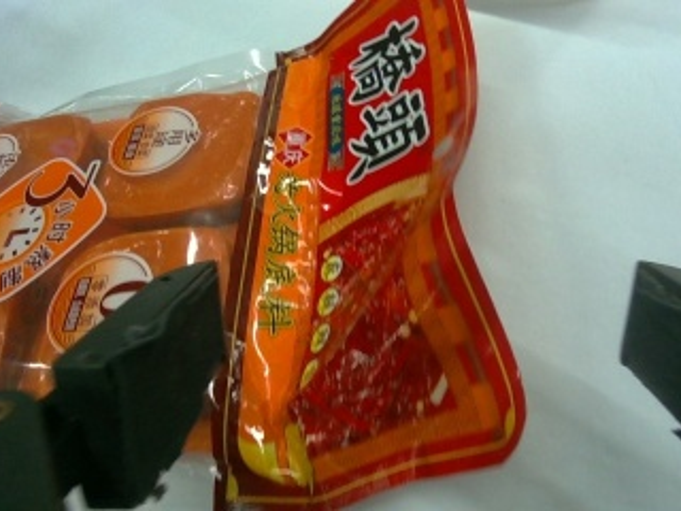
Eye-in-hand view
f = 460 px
Need depth of point [115, 443] from the camera. Tell me briefly. -> Close to 6.5 cm.
Camera distance of point [167, 422]? Tell me briefly. -> Looks like 7.6 cm.
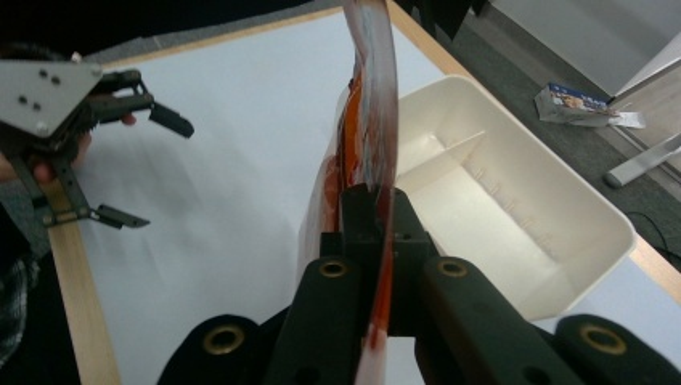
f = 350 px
Need depth of point [291, 93] from the camera. Tell me briefly. -> Close to 46.2 cm.
Camera distance of point [464, 228]? Tell me briefly. -> Looks like 38.9 cm.
